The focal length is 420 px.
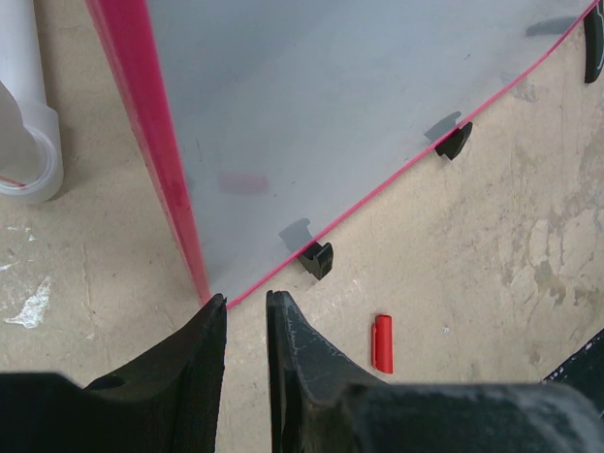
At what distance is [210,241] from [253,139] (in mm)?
47

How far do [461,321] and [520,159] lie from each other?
15.7 centimetres

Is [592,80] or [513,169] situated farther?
[592,80]

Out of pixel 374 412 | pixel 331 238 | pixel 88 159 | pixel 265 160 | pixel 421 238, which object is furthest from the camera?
pixel 421 238

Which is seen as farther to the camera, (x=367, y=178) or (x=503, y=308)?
(x=503, y=308)

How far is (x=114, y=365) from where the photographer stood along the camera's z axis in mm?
236

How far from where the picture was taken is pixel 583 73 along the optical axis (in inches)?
16.83

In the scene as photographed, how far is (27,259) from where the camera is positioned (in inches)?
8.64

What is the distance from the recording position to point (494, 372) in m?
0.36

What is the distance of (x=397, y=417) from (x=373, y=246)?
0.939ft

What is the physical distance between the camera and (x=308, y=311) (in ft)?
0.95

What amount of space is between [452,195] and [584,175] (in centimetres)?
17.0

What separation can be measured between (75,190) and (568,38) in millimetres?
462

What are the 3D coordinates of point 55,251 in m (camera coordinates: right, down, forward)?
(-0.139, 0.014, 0.226)

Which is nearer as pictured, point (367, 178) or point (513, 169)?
point (367, 178)

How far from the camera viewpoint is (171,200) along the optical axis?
0.10m

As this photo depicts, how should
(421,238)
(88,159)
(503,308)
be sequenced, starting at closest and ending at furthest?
(88,159) → (421,238) → (503,308)

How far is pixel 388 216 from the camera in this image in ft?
1.06

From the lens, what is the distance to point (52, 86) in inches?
9.01

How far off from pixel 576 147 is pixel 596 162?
3.3 centimetres

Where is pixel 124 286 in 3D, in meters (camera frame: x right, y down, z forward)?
(-0.105, 0.036, 0.240)

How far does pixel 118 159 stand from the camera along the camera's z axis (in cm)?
24.2

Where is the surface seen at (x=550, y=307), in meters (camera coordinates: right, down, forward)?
(0.228, 0.074, 0.395)
